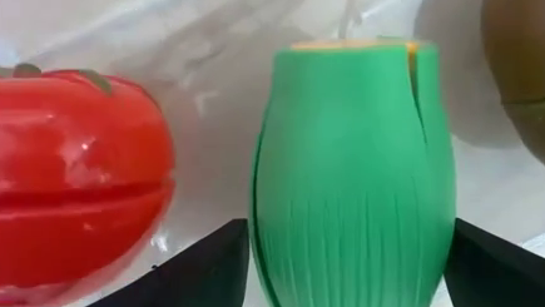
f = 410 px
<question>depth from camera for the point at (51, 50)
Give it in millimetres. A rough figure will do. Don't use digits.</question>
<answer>One hundred ten millimetres</answer>
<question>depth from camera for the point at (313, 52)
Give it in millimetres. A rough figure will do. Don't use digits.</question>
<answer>Eighty-three millimetres</answer>
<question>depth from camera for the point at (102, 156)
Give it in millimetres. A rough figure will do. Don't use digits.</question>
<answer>Seventy-four millimetres</answer>
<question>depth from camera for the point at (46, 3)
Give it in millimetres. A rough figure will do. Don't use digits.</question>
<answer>One hundred eight millimetres</answer>
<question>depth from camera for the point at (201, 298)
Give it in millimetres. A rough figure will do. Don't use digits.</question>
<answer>Seventy-one millimetres</answer>
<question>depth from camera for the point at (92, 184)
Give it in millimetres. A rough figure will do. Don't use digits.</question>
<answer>Seventy-four millimetres</answer>
